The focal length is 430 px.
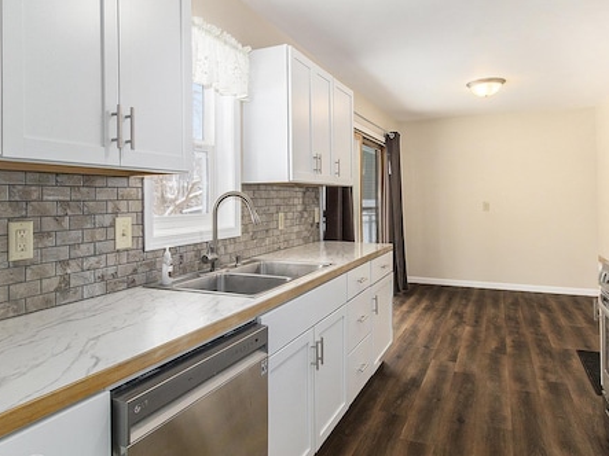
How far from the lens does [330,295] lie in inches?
82.7

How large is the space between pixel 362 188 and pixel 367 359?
295 cm

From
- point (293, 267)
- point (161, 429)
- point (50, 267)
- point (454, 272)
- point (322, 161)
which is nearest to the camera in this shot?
point (161, 429)

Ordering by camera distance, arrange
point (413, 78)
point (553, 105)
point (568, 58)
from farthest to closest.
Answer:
point (553, 105) > point (413, 78) > point (568, 58)

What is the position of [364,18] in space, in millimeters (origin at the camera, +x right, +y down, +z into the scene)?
(401, -1382, 2801)

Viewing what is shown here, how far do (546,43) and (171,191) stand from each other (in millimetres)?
2969

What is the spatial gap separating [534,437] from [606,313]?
2.46 ft

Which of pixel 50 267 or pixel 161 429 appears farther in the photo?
pixel 50 267

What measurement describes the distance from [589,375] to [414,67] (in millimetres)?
2811

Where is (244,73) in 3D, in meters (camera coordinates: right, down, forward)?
(-0.34, -0.87, 2.43)

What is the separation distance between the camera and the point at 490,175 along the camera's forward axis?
592cm

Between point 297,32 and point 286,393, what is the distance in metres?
2.46

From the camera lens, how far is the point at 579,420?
2374 mm

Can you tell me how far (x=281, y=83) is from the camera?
8.11ft

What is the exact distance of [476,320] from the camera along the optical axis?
441 cm

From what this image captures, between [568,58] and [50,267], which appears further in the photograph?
[568,58]

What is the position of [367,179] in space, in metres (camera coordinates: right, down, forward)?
(0.84, -0.64, 5.62)

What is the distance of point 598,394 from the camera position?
2670mm

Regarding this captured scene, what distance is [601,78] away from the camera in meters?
4.03

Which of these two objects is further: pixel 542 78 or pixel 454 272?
pixel 454 272

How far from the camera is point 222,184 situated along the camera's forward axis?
2.46 meters

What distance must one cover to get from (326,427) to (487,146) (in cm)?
501

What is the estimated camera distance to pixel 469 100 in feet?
16.6
